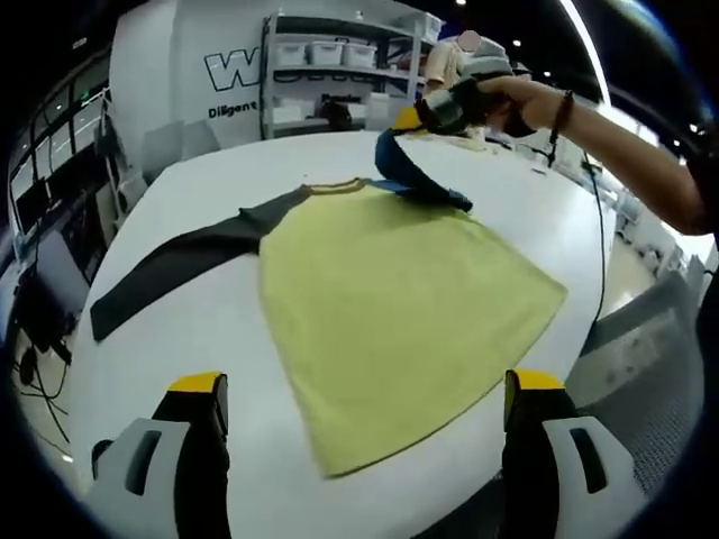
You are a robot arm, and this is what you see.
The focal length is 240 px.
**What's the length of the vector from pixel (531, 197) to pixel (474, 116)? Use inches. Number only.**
20.6

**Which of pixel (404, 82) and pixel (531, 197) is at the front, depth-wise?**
pixel (531, 197)

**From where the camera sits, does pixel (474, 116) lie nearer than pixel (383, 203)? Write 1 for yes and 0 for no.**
1

